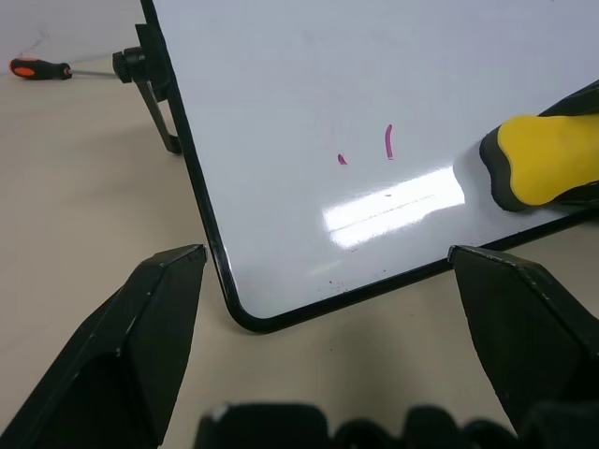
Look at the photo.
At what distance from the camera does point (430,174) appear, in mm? About 153 mm
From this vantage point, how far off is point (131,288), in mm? About 69 mm
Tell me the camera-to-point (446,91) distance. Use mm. About 167 mm
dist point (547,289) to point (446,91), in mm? About 124 mm
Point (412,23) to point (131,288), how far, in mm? About 176 mm
